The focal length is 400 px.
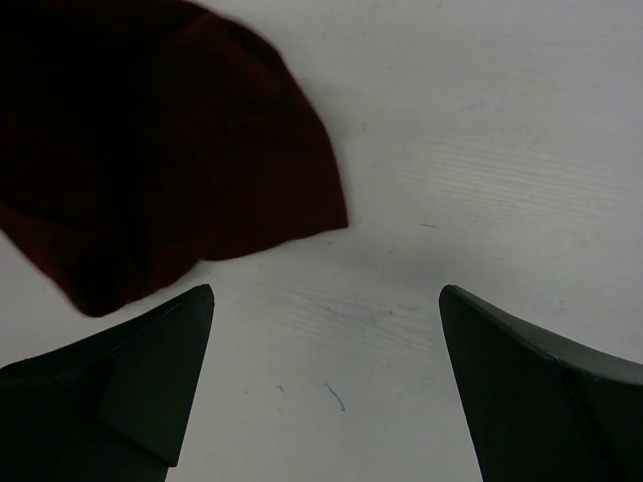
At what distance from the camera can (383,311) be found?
0.924ft

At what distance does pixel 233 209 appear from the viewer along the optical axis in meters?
0.309

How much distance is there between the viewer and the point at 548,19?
0.791ft

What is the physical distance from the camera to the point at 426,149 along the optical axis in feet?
0.876

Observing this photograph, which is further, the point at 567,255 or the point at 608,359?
the point at 567,255

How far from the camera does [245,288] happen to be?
12.34 inches

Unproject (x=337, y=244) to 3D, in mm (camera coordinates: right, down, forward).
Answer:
(5, -2, 289)

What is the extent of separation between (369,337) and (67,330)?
0.962 feet

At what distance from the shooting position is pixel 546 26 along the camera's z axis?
241 mm

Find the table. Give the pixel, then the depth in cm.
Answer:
[482, 151], 25.6 cm

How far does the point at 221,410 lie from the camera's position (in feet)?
1.070

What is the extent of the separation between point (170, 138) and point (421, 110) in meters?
0.200

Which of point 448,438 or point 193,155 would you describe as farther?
point 193,155

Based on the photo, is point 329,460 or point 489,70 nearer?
point 489,70

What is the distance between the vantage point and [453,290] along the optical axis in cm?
14.1

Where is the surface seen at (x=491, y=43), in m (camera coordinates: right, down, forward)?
(0.104, -0.131, 0.251)

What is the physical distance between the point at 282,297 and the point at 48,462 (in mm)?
238

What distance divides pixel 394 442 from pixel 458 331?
0.627 feet
